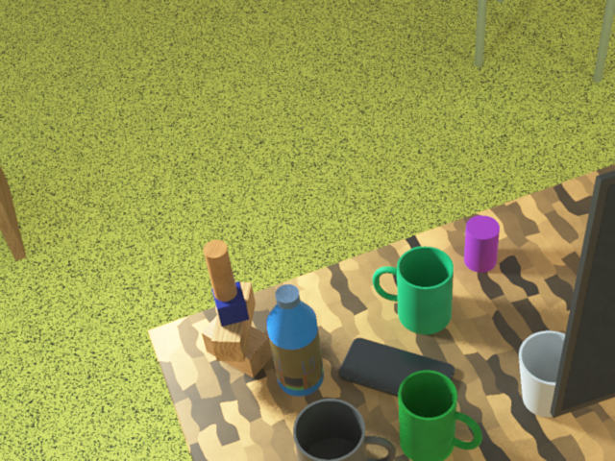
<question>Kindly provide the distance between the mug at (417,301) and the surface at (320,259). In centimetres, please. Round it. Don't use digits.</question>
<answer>One hundred twenty-seven centimetres.</answer>
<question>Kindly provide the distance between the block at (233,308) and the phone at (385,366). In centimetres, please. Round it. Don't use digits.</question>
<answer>Twenty-three centimetres.</answer>
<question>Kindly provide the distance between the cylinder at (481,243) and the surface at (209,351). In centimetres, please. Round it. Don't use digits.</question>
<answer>Forty-two centimetres.</answer>
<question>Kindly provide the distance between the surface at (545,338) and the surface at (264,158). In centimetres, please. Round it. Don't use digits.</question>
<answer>One hundred seventy-three centimetres.</answer>
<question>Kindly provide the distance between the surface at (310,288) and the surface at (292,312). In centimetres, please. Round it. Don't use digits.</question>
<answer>Twenty-three centimetres.</answer>
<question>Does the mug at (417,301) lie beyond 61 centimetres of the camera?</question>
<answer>Yes.</answer>
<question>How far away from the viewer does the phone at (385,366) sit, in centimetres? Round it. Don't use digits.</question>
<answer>One hundred twenty-seven centimetres.</answer>
